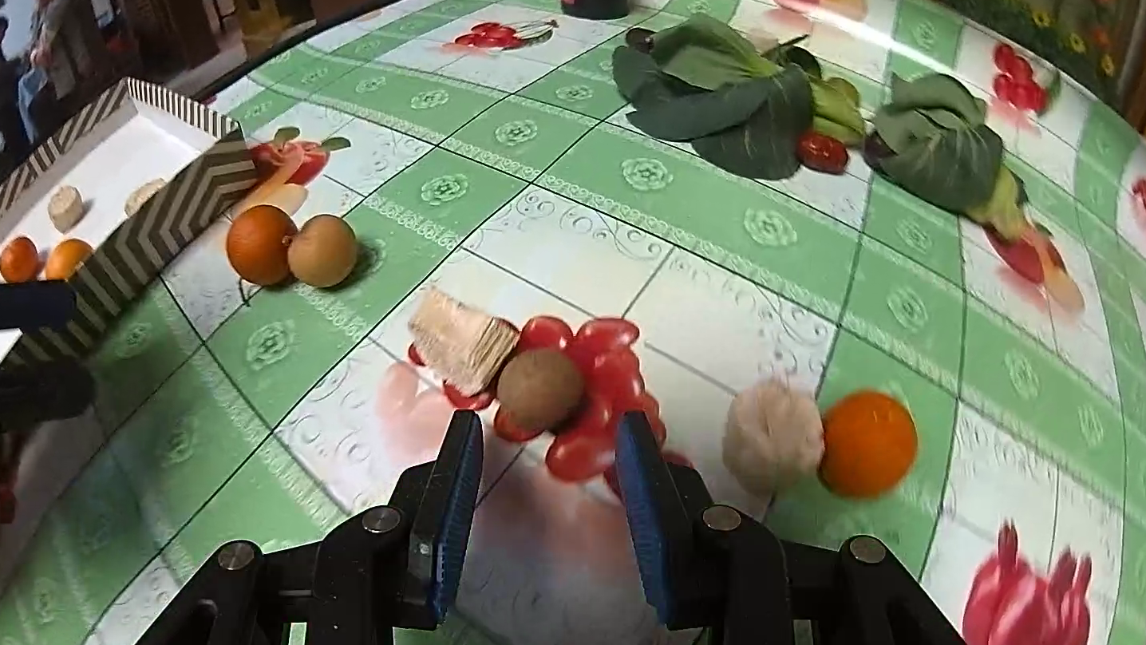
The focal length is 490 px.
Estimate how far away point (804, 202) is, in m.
0.195
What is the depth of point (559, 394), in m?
0.126
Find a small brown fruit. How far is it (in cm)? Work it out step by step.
Location: (540, 389)
Opposite edges: (514, 423), (566, 355)
Apparent size = √((566 - 514)² + (423 - 355)²) = 86 px
Real size ≈ 2.3 cm
Depth = focal length × real size / apparent size = 490 × 2.3 / 86 = 13.1 cm
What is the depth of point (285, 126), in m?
0.263
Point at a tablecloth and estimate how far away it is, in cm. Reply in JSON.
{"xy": [457, 148], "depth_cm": 22.8}
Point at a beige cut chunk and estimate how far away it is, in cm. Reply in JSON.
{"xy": [462, 346], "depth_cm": 13.0}
